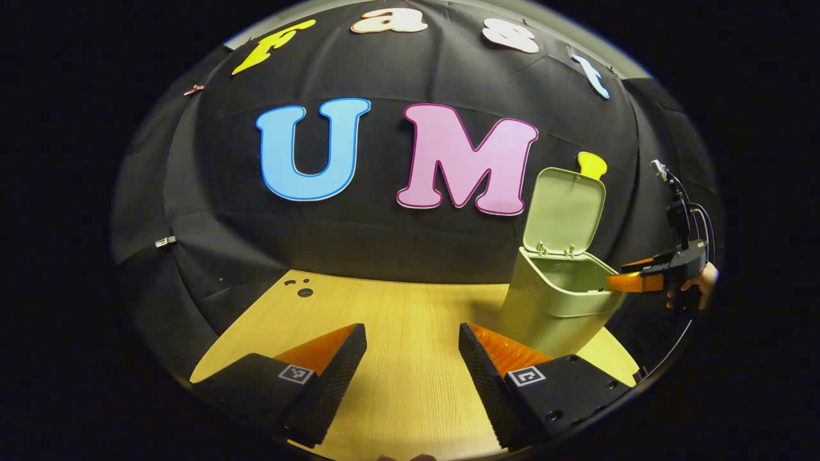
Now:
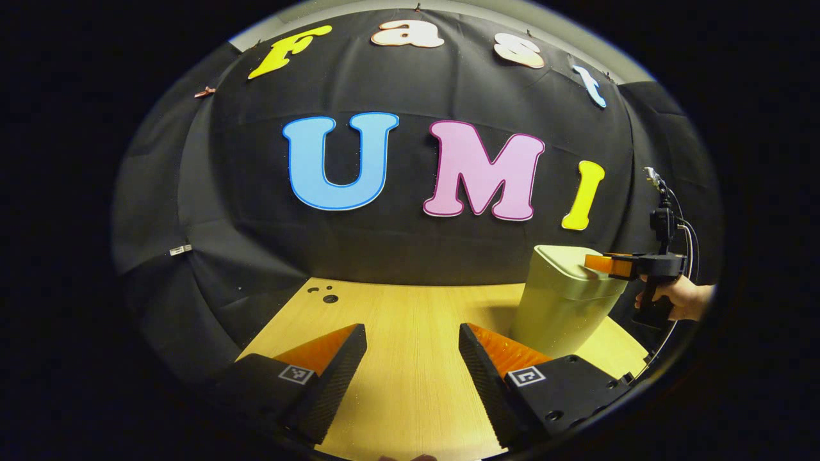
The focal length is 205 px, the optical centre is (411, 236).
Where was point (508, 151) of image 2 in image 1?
[495, 137]
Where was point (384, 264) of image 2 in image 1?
[359, 258]
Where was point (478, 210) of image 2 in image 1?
[459, 202]
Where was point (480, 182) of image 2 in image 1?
[461, 171]
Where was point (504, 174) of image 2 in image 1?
[490, 162]
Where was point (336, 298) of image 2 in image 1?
[311, 292]
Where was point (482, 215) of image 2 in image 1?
[463, 208]
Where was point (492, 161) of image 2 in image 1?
[475, 148]
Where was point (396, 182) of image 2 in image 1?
[369, 171]
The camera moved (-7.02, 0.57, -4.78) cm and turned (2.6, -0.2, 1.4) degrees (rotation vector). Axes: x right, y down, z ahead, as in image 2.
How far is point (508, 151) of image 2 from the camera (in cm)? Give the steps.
Same point in image 1: (495, 137)
Lens distortion: too large to triangulate
Depth by eye ≈ 49.0 cm
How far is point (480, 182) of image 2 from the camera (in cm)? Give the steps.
Same point in image 1: (461, 171)
Lens distortion: too large to triangulate
Depth by eye ≈ 52.6 cm
